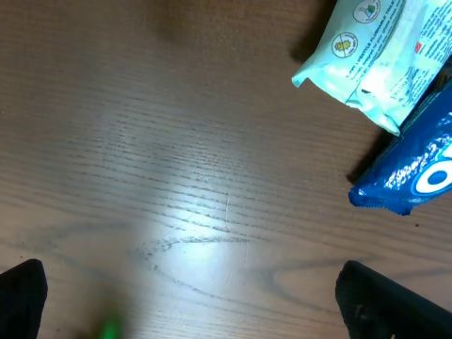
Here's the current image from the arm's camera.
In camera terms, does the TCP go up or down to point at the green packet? up
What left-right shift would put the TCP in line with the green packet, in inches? 4.3 inches to the right
